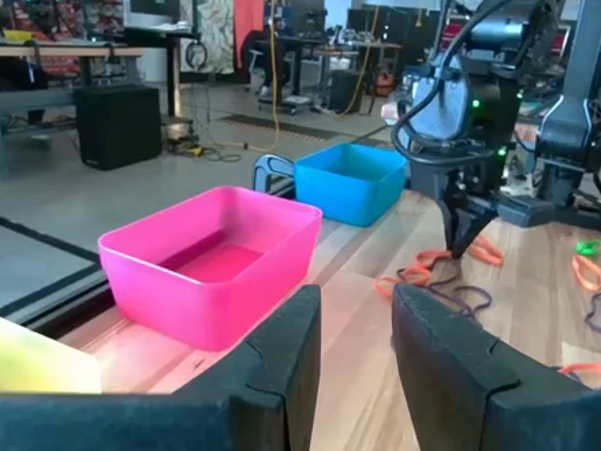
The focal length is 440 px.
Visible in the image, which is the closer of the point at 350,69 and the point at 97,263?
the point at 97,263

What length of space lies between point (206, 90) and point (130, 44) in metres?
1.610

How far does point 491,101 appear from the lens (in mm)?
400

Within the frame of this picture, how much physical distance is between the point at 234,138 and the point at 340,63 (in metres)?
1.471

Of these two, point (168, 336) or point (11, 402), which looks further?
point (168, 336)

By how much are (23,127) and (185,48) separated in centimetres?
168.9

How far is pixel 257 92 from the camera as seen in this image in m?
5.222

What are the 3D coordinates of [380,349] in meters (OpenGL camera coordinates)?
(0.066, -0.101, -0.358)

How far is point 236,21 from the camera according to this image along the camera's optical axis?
459.5cm

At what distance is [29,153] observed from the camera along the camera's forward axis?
11.761 ft

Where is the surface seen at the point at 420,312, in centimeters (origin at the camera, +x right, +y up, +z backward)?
(2.4, -1.7, -8.7)

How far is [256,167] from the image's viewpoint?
0.728 meters

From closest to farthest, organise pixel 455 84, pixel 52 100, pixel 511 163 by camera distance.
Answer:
pixel 455 84, pixel 511 163, pixel 52 100

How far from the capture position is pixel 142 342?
0.346 m

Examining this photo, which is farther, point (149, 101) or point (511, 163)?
point (149, 101)

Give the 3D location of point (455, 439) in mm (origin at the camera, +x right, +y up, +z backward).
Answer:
(25, -34, -68)

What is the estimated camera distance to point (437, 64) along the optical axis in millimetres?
397

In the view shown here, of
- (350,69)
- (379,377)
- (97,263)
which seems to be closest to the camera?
(379,377)

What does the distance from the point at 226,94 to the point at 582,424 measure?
562.8cm

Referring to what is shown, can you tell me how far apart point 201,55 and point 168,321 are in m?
4.611

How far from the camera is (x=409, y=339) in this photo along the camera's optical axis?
0.293 feet

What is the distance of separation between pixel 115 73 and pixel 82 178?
3.640 feet

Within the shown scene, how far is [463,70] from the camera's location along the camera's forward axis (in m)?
0.383
